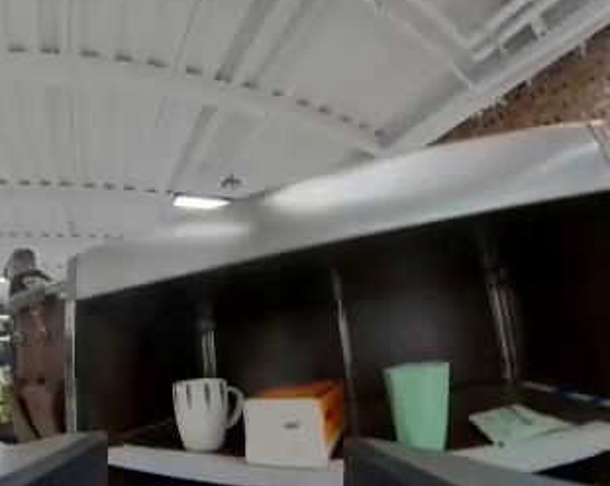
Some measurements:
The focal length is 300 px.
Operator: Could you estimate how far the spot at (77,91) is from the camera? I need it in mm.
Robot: Its depth is about 1733 millimeters.
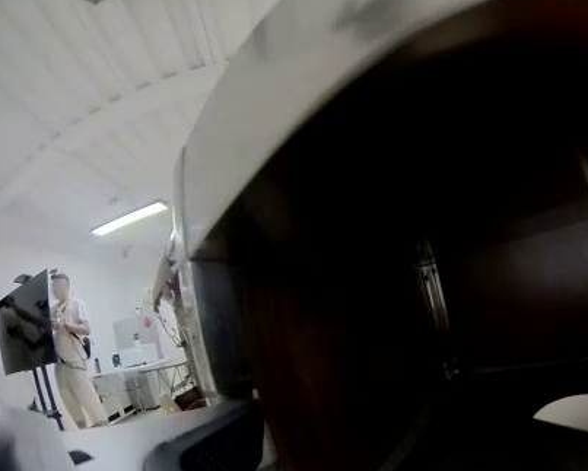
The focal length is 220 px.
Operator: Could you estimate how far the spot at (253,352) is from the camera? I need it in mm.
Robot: Its depth is about 100 millimeters.
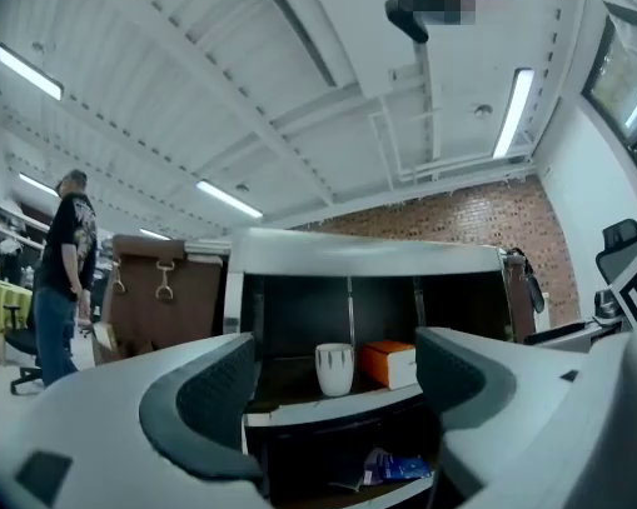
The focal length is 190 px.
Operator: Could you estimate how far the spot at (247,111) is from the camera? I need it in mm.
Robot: Its depth is about 1589 millimeters.
